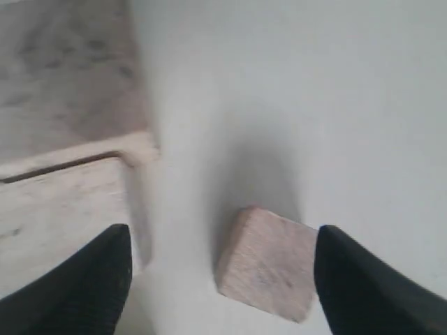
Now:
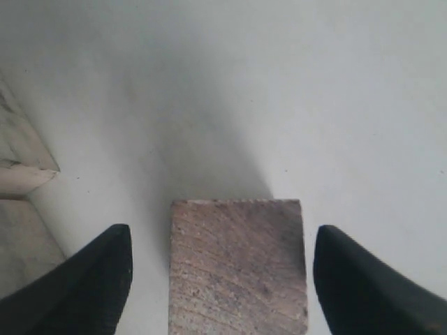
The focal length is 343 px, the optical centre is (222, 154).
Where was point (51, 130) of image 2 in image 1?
[163, 127]
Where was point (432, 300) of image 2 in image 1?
on the gripper
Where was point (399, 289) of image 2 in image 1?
on the gripper
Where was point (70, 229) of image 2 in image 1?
[156, 201]
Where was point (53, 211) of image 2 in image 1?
[148, 185]
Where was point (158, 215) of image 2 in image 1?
[219, 211]
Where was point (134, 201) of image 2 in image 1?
[205, 196]
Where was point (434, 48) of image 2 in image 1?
out of view
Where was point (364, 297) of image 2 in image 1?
on the gripper
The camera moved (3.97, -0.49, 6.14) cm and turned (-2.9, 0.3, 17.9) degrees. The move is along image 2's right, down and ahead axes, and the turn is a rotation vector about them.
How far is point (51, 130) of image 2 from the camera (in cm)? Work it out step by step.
Match in image 1: (163, 127)
Lens distortion: small
Corrected for the turn = (163, 127) rotated by (2.9, -0.3, -17.9) degrees = (153, 130)
Parallax in x = 153 - 51 = 102 px
Pixels from centre = 153 - 222 = -69 px
Depth = (focal length × move right - pixels from centre × move ahead) / parallax = (343 × 3.97 - (-69) × 6.14) / 102 = (1361.71 - (-423.66)) / 102 = 1785.37 / 102 = 17.5 cm
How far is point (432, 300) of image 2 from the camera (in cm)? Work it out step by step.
Match in image 1: it moves with the camera, so can't triangulate
Estimated depth ≈ 7.4 cm
